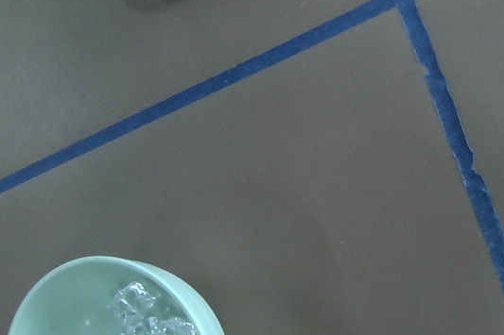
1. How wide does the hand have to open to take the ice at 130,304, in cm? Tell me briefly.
About 2.5 cm.
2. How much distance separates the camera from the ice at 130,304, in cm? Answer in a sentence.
That's 27.1 cm.
